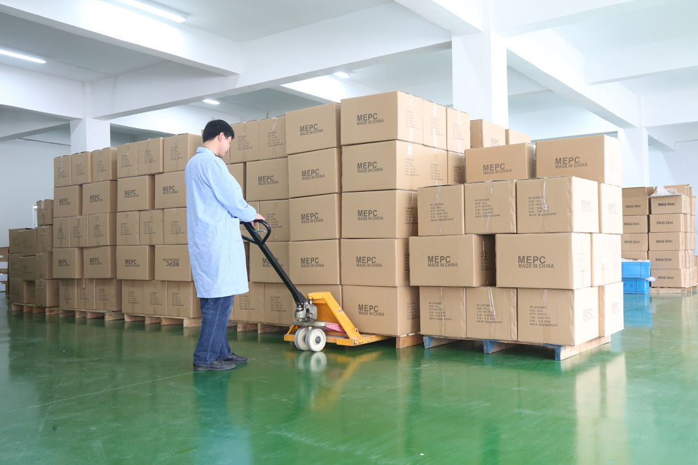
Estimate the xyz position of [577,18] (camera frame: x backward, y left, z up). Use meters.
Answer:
(-6.69, -2.57, 2.41)

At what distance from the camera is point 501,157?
16.1 ft

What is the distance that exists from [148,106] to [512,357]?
808 cm

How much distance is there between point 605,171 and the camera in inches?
180

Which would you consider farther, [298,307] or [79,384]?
[298,307]

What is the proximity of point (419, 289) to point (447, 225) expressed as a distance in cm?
64

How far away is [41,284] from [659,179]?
53.4 feet

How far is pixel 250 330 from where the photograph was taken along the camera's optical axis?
235 inches

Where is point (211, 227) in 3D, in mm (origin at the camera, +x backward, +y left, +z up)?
(-3969, 920, 34)

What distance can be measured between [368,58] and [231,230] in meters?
4.57

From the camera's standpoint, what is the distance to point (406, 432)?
8.43ft

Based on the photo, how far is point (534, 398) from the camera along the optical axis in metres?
3.11

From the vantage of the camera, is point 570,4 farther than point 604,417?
Yes

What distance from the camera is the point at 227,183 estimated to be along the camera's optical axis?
3.98 m

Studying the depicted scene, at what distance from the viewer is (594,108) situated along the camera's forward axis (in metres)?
10.8

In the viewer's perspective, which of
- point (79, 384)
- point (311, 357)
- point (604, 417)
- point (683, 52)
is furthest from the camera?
point (683, 52)

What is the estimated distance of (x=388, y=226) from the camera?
464 centimetres

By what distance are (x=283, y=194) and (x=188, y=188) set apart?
154 centimetres

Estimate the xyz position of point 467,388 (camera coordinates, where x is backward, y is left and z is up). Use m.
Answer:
(-3.34, -0.66, -0.88)

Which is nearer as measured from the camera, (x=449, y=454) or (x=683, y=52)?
(x=449, y=454)

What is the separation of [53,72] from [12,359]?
7.24 metres

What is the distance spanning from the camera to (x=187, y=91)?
9.71 meters

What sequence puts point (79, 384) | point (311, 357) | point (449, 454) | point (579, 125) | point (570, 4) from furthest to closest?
1. point (579, 125)
2. point (570, 4)
3. point (311, 357)
4. point (79, 384)
5. point (449, 454)
